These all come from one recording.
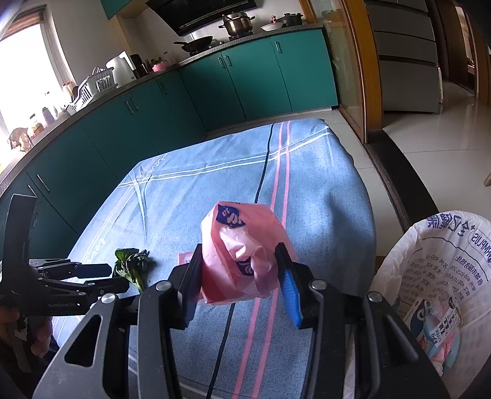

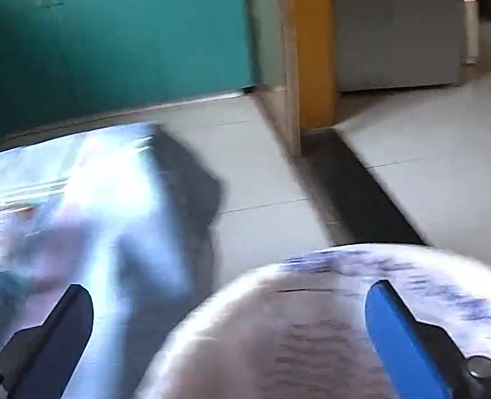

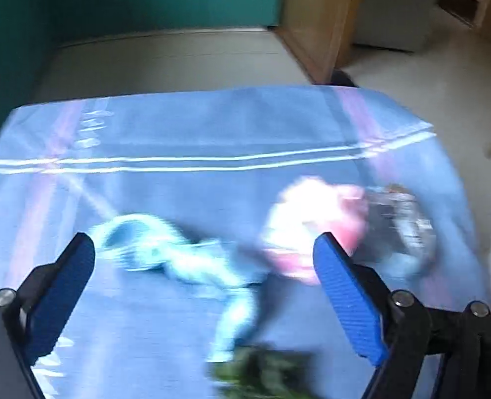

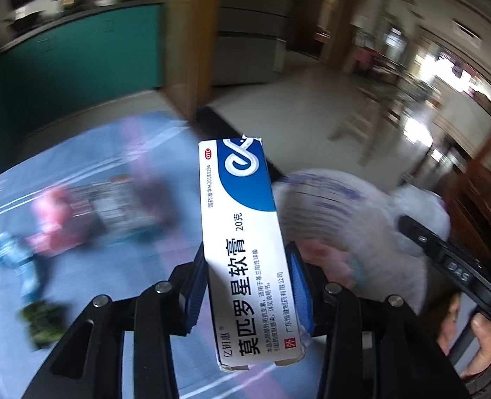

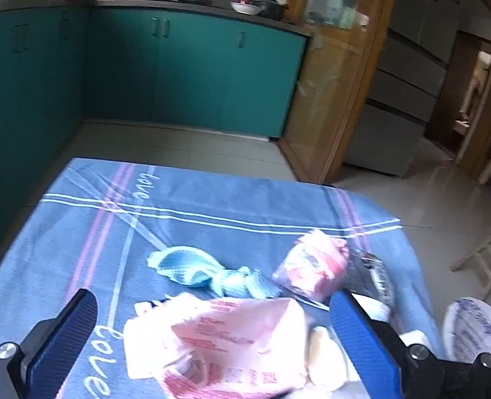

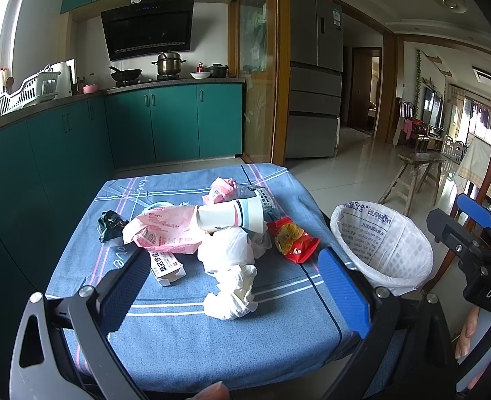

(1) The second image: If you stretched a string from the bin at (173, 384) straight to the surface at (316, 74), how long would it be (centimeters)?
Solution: About 131.3 centimetres, straight-line.
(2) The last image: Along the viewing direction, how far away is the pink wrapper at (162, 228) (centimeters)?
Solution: Estimated at 30.2 centimetres.
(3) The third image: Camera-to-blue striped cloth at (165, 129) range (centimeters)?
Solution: I'd estimate 30.4 centimetres.
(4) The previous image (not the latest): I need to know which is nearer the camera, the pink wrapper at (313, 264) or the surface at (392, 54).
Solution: The pink wrapper at (313, 264), by the look of it.
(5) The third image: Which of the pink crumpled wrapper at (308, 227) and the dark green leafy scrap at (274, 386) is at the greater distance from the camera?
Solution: the pink crumpled wrapper
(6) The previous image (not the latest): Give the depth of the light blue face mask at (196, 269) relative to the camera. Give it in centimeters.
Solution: The light blue face mask at (196, 269) sits about 28.2 centimetres away.
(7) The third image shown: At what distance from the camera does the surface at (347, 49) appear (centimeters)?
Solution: Looks like 121.4 centimetres.
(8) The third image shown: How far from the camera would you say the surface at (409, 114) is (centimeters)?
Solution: It's roughly 31.8 centimetres from the lens.
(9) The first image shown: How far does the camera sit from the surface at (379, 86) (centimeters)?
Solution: Somewhere near 86.1 centimetres.
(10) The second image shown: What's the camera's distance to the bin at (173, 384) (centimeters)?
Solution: It's about 20.1 centimetres away.
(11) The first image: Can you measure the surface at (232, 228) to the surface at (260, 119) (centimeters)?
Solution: The distance is about 173.1 centimetres.
